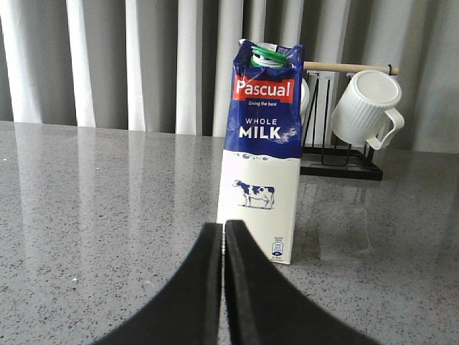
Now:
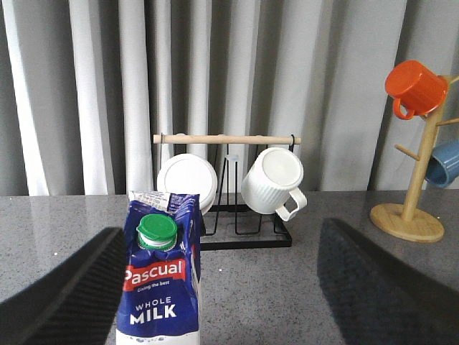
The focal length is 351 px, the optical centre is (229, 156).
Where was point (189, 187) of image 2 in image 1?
hidden
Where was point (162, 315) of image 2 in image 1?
[268, 136]
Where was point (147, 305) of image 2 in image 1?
[255, 121]
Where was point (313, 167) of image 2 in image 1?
[404, 126]
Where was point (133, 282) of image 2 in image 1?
[246, 92]
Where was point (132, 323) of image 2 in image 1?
[240, 136]
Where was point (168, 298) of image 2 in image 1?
[274, 120]
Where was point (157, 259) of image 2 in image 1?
[268, 78]
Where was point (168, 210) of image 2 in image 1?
[276, 52]
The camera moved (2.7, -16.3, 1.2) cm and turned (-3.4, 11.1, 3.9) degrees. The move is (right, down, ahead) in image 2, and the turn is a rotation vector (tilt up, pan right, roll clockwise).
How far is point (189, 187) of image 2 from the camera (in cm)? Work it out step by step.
In image 1: hidden, so can't triangulate
Estimated depth ≈ 50.2 cm
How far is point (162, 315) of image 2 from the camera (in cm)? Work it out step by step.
In image 1: (268, 136)
Lens distortion: small
Corrected for the turn = (268, 136) rotated by (3.4, -11.1, -3.9) degrees = (198, 115)
Shift in y = 115 - 315 = -200 px
Pixels from centre = 115 - 156 = -41 px
Depth = (focal length × move down - pixels from centre × move ahead) / shift = (351 × (-16.3) - (-41) × 1.2) / (-200) = (-5721.3 - (-49.2)) / (-200) = -5672.1 / (-200) = 28.4 cm
